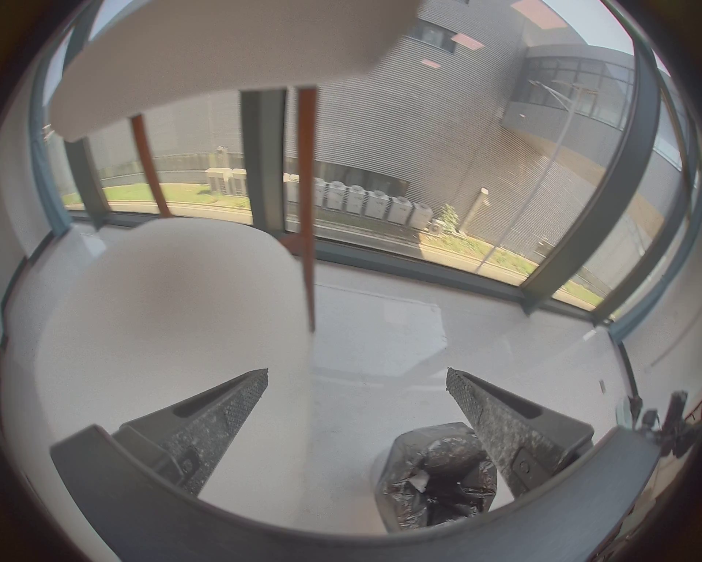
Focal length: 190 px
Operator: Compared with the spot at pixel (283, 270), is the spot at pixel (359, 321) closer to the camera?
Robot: No
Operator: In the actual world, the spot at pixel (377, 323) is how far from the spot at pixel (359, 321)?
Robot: It's about 2.7 in.
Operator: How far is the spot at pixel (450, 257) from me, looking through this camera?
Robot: It's roughly 36.0 in from the lens.
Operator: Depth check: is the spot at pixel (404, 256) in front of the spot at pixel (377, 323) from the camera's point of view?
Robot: No
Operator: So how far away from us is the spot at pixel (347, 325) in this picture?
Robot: Depth: 25.7 in.
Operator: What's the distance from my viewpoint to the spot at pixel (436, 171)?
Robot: It's roughly 24.7 in from the lens.
